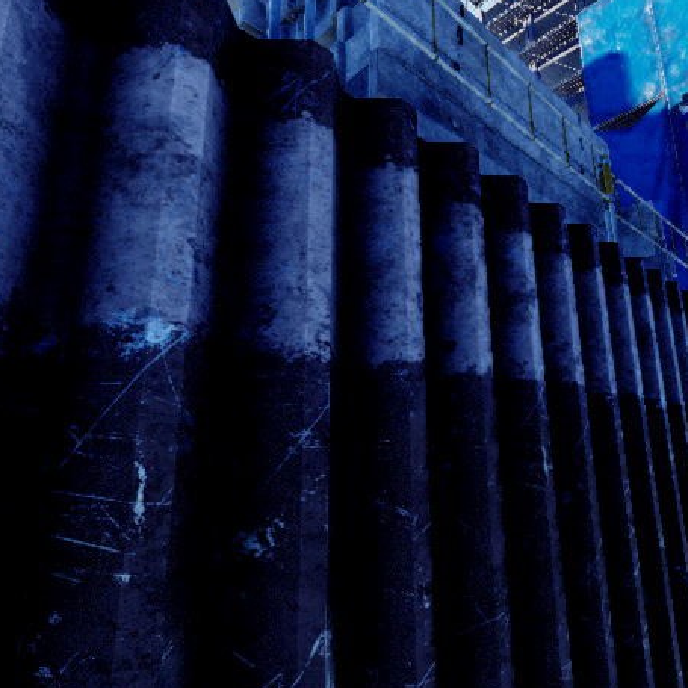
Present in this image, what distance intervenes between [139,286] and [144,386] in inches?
10.6

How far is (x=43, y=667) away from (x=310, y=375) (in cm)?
95

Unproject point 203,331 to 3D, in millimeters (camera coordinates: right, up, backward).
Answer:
(-417, 41, -1490)

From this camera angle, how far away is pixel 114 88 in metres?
1.47

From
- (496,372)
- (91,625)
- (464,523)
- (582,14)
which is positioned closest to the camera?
(91,625)

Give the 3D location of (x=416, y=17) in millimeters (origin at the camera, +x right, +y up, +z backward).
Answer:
(568, 2529, -3580)

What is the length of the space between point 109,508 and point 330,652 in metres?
0.86

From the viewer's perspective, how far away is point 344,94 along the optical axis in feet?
7.00

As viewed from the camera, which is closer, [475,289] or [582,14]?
[475,289]

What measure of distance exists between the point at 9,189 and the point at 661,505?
439cm

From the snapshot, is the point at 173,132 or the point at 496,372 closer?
the point at 173,132

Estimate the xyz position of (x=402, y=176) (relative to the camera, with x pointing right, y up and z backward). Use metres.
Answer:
(0.27, 0.75, -2.09)

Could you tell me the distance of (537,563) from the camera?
2.39 metres

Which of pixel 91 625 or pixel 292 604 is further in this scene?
pixel 292 604

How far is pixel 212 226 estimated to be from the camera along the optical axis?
61.5 inches

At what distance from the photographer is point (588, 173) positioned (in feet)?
17.8

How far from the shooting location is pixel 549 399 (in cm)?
286

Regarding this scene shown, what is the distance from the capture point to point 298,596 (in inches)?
58.5

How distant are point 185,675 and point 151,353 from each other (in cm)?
86

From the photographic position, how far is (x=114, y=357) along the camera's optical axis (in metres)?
1.31

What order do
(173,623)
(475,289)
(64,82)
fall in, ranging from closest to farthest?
(173,623), (64,82), (475,289)

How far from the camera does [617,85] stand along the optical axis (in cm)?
2569

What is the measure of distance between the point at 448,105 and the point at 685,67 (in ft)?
93.2
